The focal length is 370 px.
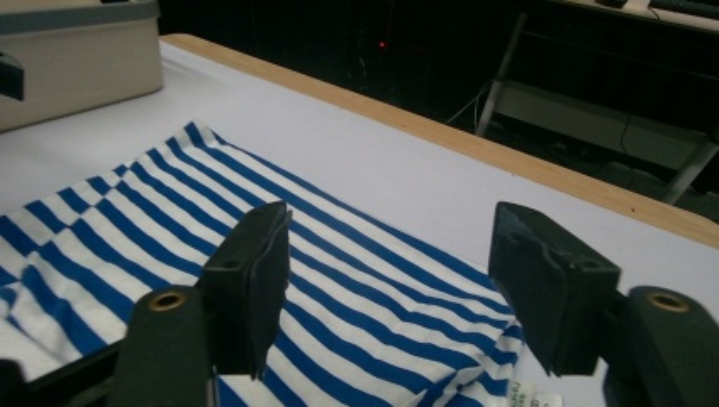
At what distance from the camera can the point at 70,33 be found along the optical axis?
304mm

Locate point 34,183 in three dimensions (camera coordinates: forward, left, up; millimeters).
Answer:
(258, 228, 14)

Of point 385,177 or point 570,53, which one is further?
point 570,53

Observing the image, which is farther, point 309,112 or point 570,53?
point 570,53

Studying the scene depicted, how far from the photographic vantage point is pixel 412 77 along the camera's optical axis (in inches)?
72.46

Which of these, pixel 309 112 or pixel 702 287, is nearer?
pixel 702 287

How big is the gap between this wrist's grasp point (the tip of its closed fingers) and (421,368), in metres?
0.090

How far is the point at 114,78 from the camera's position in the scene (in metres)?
0.352

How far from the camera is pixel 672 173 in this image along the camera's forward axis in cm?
143.5

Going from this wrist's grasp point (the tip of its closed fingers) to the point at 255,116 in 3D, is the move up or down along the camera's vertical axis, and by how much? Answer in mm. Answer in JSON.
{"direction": "up", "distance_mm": 97}

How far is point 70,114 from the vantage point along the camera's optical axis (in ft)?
1.106

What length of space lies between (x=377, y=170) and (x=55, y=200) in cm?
23.8

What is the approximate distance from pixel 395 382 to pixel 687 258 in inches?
10.96

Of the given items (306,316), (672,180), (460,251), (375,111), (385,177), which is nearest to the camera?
(306,316)

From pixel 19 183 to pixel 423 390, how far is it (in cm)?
29.8

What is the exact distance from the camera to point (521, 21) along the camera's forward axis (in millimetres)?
1383

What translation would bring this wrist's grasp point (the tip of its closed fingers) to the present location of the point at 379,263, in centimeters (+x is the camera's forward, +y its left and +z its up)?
(12.2, -0.4, -3.2)

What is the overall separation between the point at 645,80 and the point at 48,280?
1.786 meters

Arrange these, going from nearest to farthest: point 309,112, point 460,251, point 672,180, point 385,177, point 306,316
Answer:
point 306,316, point 460,251, point 385,177, point 309,112, point 672,180

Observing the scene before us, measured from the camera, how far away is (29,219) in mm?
230

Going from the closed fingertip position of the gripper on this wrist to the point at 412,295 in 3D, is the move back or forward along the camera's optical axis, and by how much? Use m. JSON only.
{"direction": "forward", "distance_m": 0.103}

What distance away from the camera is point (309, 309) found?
0.656ft

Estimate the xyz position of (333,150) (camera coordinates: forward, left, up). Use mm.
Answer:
(349, 24, 51)

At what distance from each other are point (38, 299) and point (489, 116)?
169.4cm

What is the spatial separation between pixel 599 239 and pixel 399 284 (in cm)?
18.4

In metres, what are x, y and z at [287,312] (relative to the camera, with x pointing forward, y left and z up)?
(0.197, 0.038, -0.058)

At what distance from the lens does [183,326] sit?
57mm
